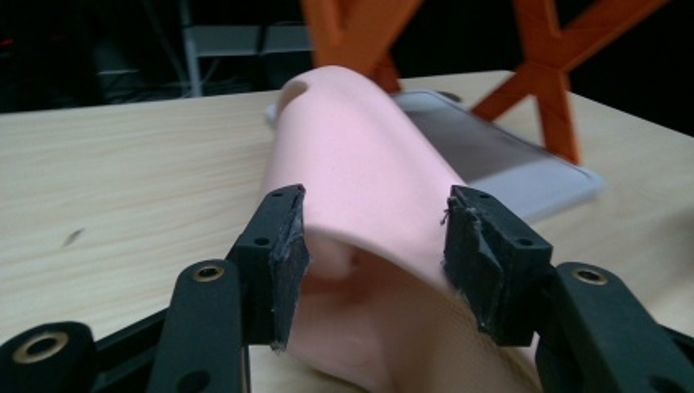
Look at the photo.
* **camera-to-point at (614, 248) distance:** 0.27 m
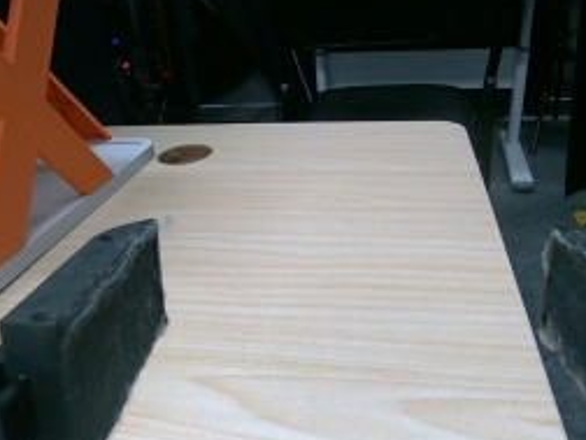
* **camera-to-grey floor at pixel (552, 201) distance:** 1.52 m
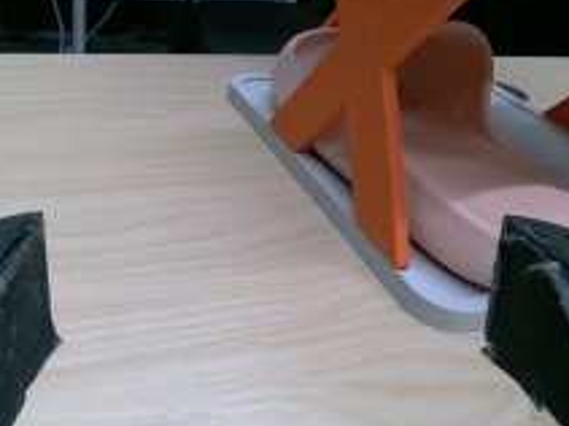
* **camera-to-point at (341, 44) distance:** 0.29 m
